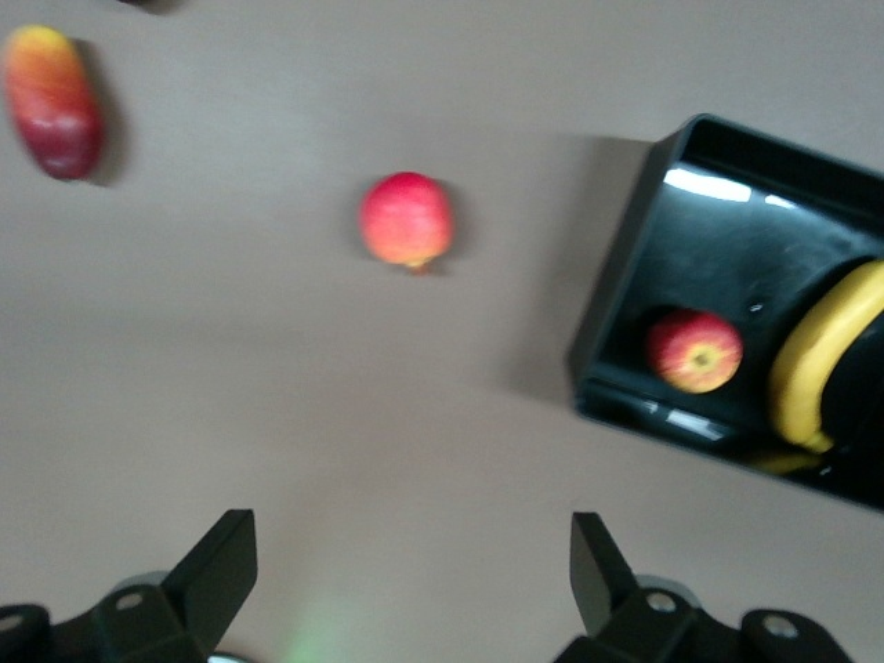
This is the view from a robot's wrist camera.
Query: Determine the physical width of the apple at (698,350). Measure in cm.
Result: About 7.5 centimeters.
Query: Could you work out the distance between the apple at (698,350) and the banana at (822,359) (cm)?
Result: About 12.4 centimeters.
